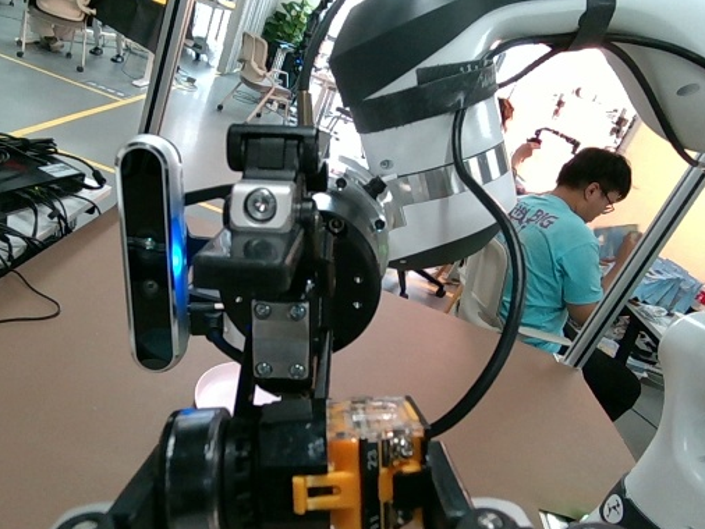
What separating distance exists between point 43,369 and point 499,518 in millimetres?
769

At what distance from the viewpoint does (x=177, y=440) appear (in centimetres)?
13.6

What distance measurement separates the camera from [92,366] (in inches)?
30.22

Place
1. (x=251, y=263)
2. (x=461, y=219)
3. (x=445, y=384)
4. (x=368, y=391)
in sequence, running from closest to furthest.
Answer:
1. (x=251, y=263)
2. (x=461, y=219)
3. (x=368, y=391)
4. (x=445, y=384)

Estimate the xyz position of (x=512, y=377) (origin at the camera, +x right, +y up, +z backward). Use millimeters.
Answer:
(369, -263, -1262)

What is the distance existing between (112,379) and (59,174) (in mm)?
665

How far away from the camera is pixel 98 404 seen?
2.322 feet

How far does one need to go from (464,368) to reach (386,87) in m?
0.96

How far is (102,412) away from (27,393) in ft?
0.32

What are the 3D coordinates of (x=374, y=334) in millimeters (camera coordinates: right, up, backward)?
(46, -154, -1185)

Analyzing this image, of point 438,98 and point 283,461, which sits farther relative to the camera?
point 438,98

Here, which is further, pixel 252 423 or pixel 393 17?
pixel 393 17

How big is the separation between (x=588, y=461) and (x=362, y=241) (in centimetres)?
98.0

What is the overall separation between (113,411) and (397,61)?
602 mm

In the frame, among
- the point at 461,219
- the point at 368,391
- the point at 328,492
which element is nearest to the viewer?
the point at 328,492

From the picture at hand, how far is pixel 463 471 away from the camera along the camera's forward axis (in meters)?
0.88

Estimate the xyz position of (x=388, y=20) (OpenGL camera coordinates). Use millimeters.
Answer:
(22, 152, -335)

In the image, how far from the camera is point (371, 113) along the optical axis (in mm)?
354

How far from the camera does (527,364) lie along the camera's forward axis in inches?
53.75

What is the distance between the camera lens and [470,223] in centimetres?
37.0

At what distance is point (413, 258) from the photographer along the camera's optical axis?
38.0cm

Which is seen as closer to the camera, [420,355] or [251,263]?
[251,263]

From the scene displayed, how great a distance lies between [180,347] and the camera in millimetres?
265
